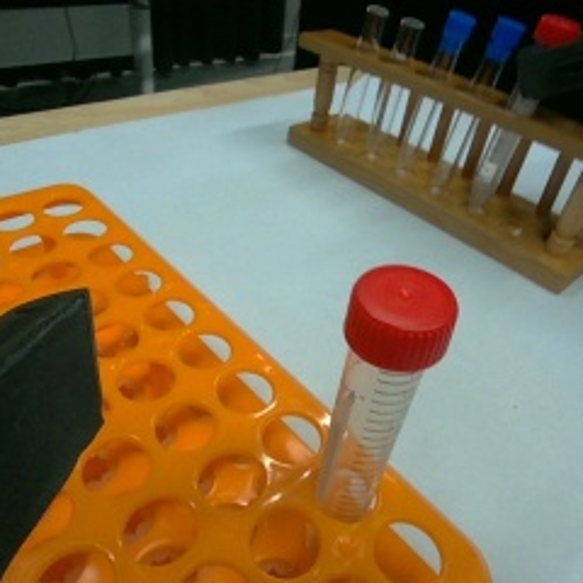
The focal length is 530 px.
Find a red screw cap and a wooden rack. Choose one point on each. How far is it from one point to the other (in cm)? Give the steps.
Red screw cap: pixel (404, 309), depth ≈ 9.8 cm
Wooden rack: pixel (533, 236), depth ≈ 33.4 cm
Gap across the image ≈ 13.5 cm
Depth gap = 33.4 − 9.8 = 23.6 cm
Distance = √(gap across the image² + depth gap²) = √(13.5² + 23.6²) = 27.2 cm
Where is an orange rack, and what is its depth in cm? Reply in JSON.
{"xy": [183, 506], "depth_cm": 13.9}
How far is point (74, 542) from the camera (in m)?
0.127
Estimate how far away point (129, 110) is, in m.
0.498
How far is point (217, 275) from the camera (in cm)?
29.1
